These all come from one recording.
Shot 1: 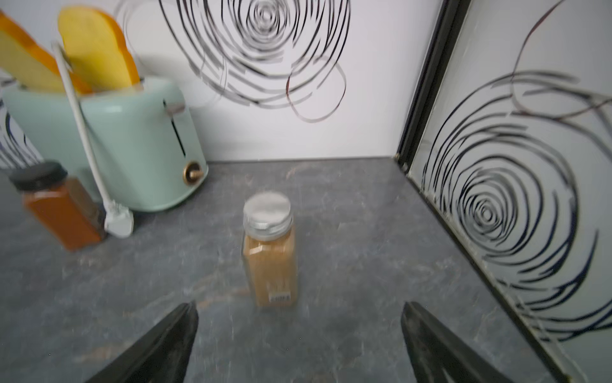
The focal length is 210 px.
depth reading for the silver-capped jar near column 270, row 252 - 18.3 cm
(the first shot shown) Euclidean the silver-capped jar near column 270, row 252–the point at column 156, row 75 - 42.6 cm
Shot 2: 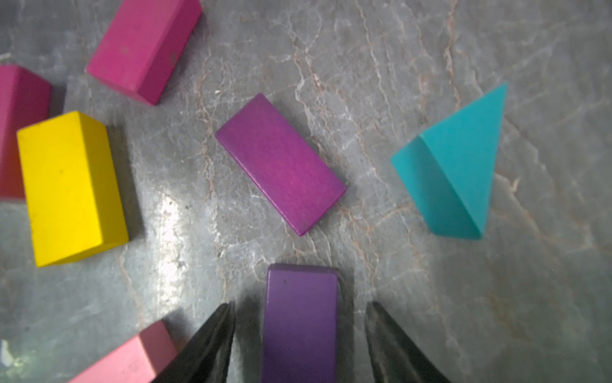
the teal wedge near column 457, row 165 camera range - 7.8 cm
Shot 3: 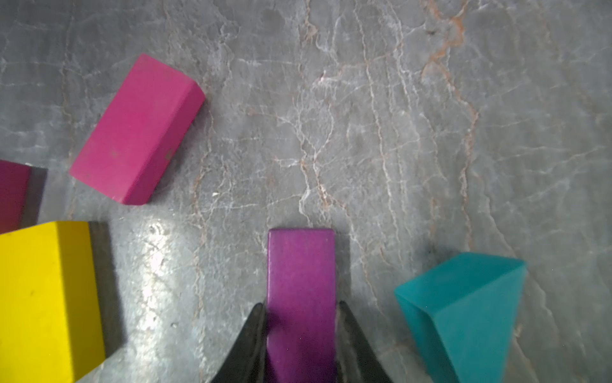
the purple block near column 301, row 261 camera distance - 8.9 cm
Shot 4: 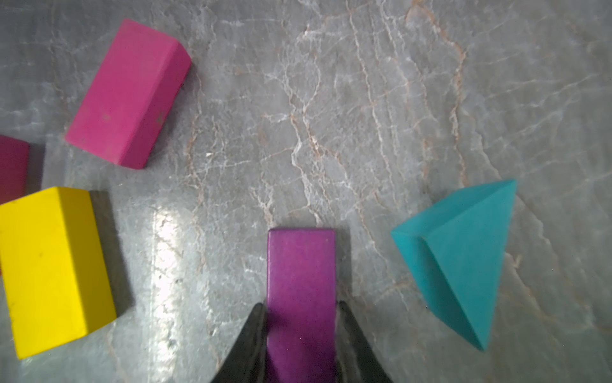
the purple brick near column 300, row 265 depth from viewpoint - 8.9 cm
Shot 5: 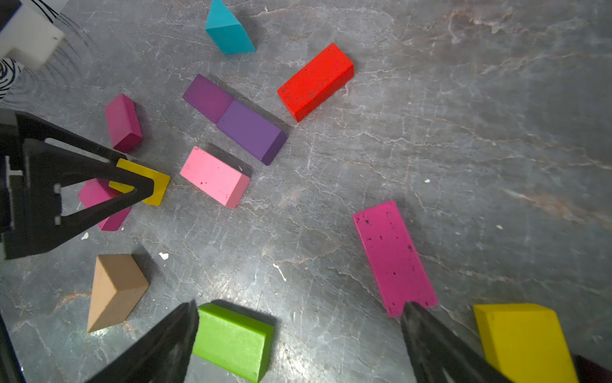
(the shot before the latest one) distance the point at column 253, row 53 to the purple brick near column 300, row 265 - 10.3 cm
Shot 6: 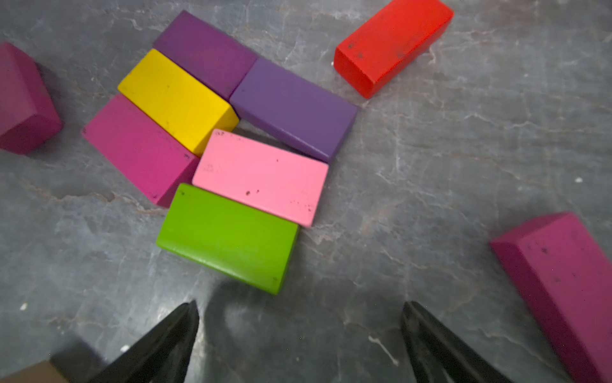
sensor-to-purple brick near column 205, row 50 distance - 12.0 cm
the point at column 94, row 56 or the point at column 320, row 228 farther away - the point at column 94, row 56
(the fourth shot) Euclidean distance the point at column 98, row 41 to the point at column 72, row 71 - 2.0 cm
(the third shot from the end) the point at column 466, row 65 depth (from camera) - 11.3 cm
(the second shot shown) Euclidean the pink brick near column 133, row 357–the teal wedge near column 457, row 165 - 14.2 cm
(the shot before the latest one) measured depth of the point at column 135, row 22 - 29.9 cm
